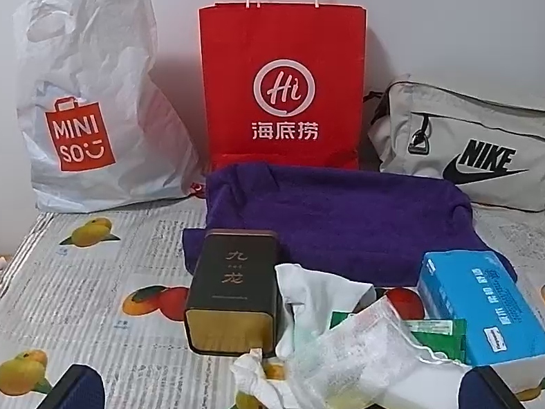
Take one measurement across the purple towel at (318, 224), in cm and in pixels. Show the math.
True size ≈ 34.6 cm
Opposite edges: (206, 216), (479, 236)
Size in the image = √((479 − 206)² + (236 − 216)²) = 274 px
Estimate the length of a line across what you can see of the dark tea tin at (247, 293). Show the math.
True size ≈ 8.0 cm
Opposite edges: (189, 292), (280, 295)
Size in the image = √((280 − 189)² + (295 − 292)²) = 91 px
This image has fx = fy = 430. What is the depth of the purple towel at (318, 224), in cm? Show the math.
Distance from the camera = focal length × true size ÷ size in the image = 430 × 34.6 ÷ 274 = 54.3 cm
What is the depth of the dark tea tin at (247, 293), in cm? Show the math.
Distance from the camera = focal length × true size ÷ size in the image = 430 × 8.0 ÷ 91 = 37.8 cm
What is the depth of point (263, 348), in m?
0.384
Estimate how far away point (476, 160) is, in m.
0.591
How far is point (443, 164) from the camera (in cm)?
60.3
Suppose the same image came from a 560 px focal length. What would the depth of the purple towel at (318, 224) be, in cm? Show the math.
Distance from the camera = focal length × true size ÷ size in the image = 560 × 34.6 ÷ 274 = 70.7 cm
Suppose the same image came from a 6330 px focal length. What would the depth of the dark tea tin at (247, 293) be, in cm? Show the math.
Distance from the camera = focal length × true size ÷ size in the image = 6330 × 8.0 ÷ 91 = 556.5 cm
